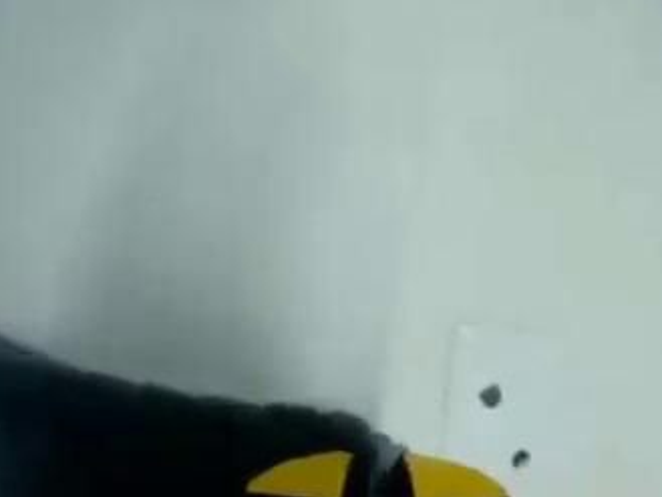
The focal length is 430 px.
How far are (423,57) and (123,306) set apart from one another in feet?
0.610

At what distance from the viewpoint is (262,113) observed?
180 millimetres

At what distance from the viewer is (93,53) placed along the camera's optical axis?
0.174 m

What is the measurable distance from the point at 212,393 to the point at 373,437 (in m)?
0.062

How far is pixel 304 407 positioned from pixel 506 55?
0.719 ft

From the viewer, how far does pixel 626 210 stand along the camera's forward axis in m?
0.209

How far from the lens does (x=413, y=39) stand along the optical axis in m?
0.209

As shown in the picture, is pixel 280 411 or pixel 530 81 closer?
pixel 280 411

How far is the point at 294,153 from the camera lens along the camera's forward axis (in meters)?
0.178

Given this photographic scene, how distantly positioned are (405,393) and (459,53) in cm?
18.0

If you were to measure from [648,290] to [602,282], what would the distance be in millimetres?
43

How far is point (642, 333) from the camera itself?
0.189 m

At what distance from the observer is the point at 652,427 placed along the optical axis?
17.5cm

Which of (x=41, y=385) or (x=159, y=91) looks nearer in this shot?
(x=41, y=385)

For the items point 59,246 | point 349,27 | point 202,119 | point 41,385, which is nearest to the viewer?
point 41,385

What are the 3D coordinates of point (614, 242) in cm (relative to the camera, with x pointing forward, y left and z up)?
(20.0, -15.7, 0.4)

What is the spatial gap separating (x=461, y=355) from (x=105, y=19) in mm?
242

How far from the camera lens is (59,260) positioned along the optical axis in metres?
0.148

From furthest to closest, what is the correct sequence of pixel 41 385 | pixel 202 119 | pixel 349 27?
pixel 349 27, pixel 202 119, pixel 41 385

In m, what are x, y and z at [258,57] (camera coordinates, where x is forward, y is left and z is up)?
(0.188, 0.036, 0.091)

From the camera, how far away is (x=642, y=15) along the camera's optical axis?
0.292 metres

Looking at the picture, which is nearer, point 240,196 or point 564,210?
point 240,196

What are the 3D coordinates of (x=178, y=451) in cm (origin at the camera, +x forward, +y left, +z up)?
(12.5, 5.2, -6.7)
